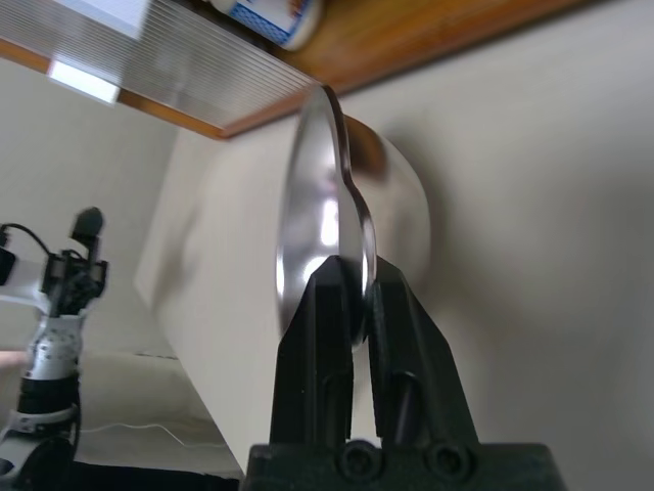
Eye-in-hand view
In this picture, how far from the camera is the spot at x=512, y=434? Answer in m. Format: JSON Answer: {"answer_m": 0.146}
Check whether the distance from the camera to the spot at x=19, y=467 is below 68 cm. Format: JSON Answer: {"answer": true}
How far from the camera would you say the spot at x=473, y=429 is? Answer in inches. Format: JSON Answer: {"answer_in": 2.5}
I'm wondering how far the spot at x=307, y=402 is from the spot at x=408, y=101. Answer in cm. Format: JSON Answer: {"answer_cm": 19.0}
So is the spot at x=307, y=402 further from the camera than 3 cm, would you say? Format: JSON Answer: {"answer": true}
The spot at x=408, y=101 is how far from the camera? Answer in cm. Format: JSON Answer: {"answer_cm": 21.8}
